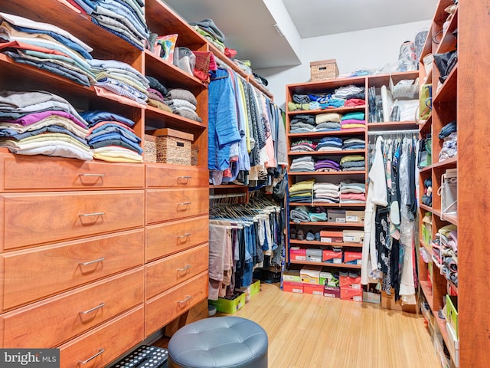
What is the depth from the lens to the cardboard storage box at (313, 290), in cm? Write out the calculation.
Opposite edges: (303, 288), (323, 290)
Actual size across the line of sight ≈ 21.9 cm
Size in the image = √((323 - 303)² + (290 - 288)²) = 20 px
Focal length ≈ 320 px
Distance from the camera = focal length · actual size / size in the image = 320 · 21.9 / 20 = 350.4 cm
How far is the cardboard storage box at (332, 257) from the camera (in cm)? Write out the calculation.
Opposite edges: (322, 256), (342, 256)
Actual size across the line of sight ≈ 21.6 cm
Size in the image = 342 - 322 = 20 px
Distance from the camera = focal length · actual size / size in the image = 320 · 21.6 / 20 = 345.6 cm
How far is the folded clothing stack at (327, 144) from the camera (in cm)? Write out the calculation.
Opposite edges: (316, 145), (342, 144)
Actual size across the line of sight ≈ 28.2 cm
Size in the image = √((342 - 316)² + (145 - 144)²) = 26 px
Distance from the camera = focal length · actual size / size in the image = 320 · 28.2 / 26 = 347.1 cm
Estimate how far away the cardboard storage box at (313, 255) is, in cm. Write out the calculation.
Opposite edges: (306, 255), (322, 255)
Actual size across the line of sight ≈ 17.3 cm
Size in the image = 322 - 306 = 16 px
Distance from the camera = focal length · actual size / size in the image = 320 · 17.3 / 16 = 346.0 cm
